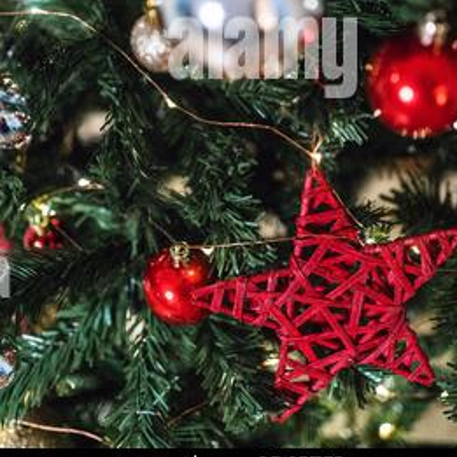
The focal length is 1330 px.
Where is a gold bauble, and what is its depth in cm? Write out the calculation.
Pixel: (151, 44)
Endpoints: (142, 16), (161, 72)
Span in pixels = sqrt((161 - 142)**2 + (72 - 16)**2) = 59 px
True span ~ 3.6 cm
Depth = focal length * true span / span in pixels = 1330 * 3.6 / 59 = 81.2 cm
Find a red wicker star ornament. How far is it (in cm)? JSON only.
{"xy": [337, 300], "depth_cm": 82.2}
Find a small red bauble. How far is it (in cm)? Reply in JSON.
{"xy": [421, 83], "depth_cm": 71.7}
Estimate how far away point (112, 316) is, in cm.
87.5
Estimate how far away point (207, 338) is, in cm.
88.2
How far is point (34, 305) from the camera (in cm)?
87.8
